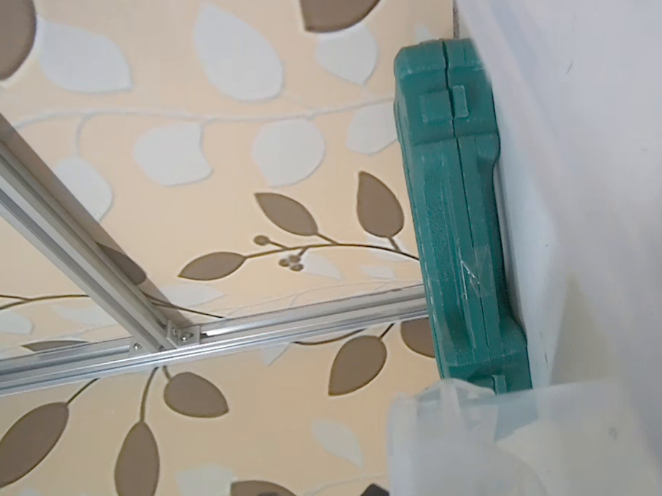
The surface at <66, 82> and the surface at <52, 323> sit about 371 mm from each other.
Looking through the camera, the surface at <330, 218> is about 625 mm away.
The distance between the camera and the surface at <52, 323> comes out to 768 mm.
Of the two, the surface at <66, 82> and the surface at <490, 234>, the one nearest the camera is the surface at <490, 234>.
The scene depth at the surface at <32, 134> is 545 mm.
The segment joining the surface at <490, 234> and the surface at <101, 156> has a length of 402 mm.
